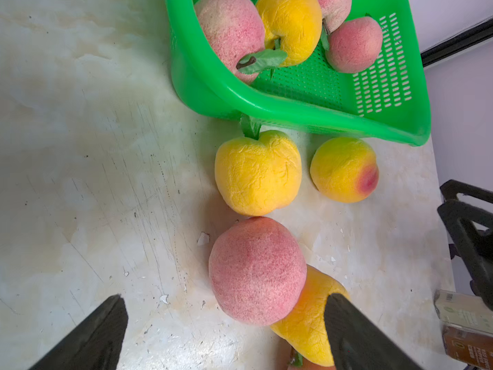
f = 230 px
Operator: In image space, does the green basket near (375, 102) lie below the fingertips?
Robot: No.
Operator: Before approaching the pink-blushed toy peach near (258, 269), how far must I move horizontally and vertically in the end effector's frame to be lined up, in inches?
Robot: Move 1.0in right and 1.5in down.
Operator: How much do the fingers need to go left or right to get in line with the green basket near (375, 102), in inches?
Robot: My estimate is 9.3in right.
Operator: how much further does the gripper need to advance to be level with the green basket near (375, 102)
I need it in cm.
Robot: About 30.6cm along the axis.
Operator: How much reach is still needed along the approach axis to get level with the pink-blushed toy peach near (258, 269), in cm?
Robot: Approx. 5.5cm.
